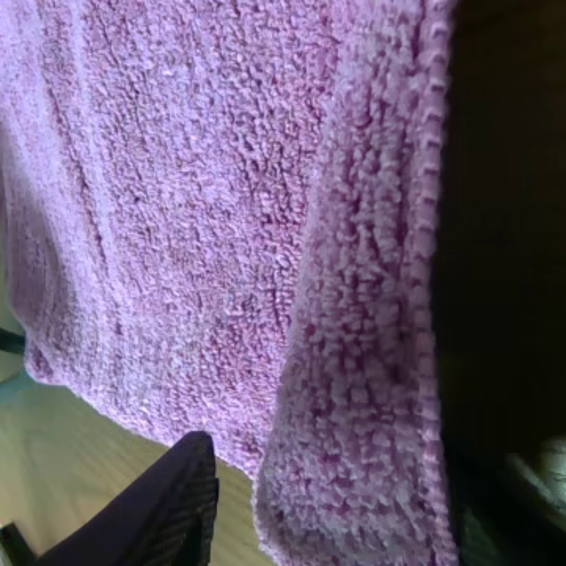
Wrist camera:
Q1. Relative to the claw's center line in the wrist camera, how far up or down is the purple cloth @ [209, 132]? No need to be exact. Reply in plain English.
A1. Target offset 5 cm up.

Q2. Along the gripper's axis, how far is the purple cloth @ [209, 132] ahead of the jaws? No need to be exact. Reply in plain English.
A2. 5 cm ahead.

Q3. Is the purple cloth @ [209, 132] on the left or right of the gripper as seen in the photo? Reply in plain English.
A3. For the purple cloth @ [209, 132], it's left.

